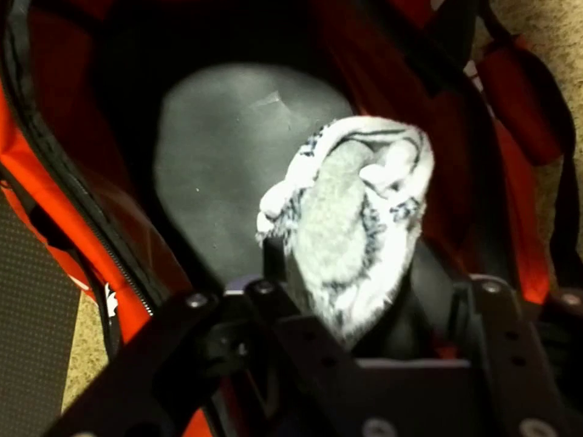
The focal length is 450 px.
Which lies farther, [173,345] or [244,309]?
[244,309]

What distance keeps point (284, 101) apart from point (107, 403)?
35.6 cm

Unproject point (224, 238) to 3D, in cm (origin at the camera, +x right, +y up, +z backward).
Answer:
(-6.4, -1.9, -42.3)

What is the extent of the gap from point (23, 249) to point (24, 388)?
0.497 meters

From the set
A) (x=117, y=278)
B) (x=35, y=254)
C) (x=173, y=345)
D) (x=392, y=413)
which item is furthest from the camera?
(x=35, y=254)

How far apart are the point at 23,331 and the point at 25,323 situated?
0.090ft

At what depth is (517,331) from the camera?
10.1 cm

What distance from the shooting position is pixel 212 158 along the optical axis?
421 mm

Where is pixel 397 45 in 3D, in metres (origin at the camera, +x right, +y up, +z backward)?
(0.058, 0.096, -0.250)

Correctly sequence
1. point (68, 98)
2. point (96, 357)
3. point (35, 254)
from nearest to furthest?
point (68, 98), point (96, 357), point (35, 254)

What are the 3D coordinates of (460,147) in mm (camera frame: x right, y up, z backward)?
(97, 41, -263)

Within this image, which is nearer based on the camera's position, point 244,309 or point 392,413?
point 392,413

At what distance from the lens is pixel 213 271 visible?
0.426m

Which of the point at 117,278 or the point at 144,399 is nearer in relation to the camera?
the point at 144,399

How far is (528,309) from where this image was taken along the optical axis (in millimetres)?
128

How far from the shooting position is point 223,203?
16.62 inches

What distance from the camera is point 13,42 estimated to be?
9.64 inches

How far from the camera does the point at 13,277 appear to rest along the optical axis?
4.884 feet

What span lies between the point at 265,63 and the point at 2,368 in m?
1.642

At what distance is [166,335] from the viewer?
0.102 m

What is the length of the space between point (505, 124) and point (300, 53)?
183mm

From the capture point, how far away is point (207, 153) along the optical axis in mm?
422
